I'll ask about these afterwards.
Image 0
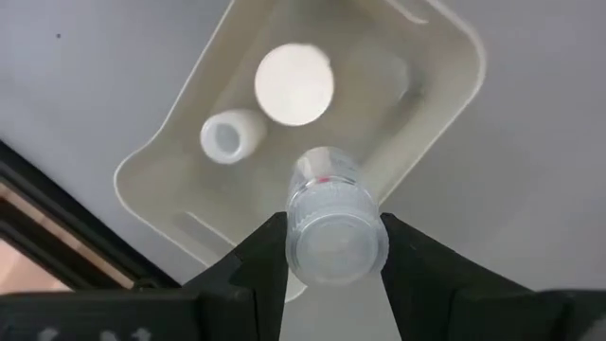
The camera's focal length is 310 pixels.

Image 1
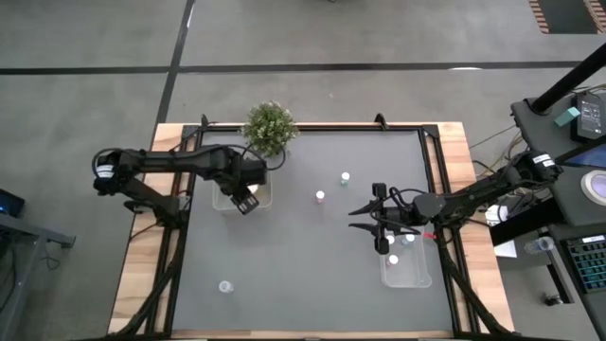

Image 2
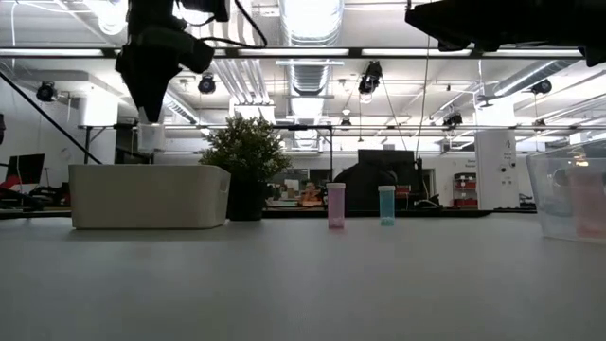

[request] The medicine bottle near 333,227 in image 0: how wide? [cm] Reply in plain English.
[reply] The width across the medicine bottle near 333,227 in image 0 works out to 3.1 cm.
